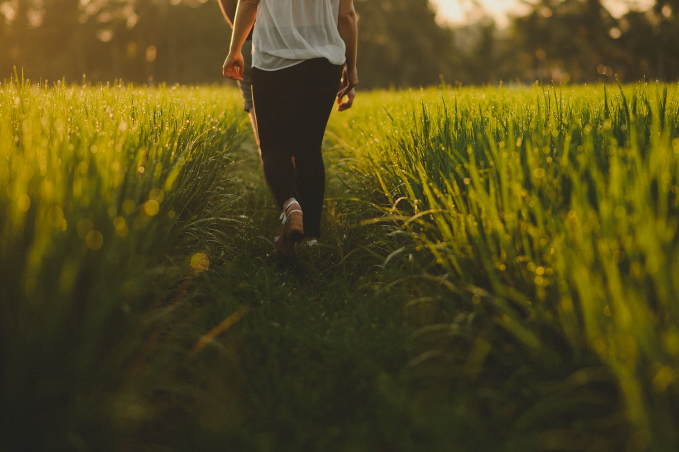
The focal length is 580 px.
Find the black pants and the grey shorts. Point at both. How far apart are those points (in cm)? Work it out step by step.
Black pants: pixel (295, 131), depth ≈ 244.3 cm
Grey shorts: pixel (247, 76), depth ≈ 300.6 cm
Gap in the image plane ≈ 47.5 cm
Depth gap = 300.6 - 244.3 = 56.3 cm
Total distance = sqrt(gap in the image plane^2 + depth gap^2) = sqrt(47.5^2 + 56.3^2) = 73.7 cm
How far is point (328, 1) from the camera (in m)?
2.367
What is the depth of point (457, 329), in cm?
171.0
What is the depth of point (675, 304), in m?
1.345
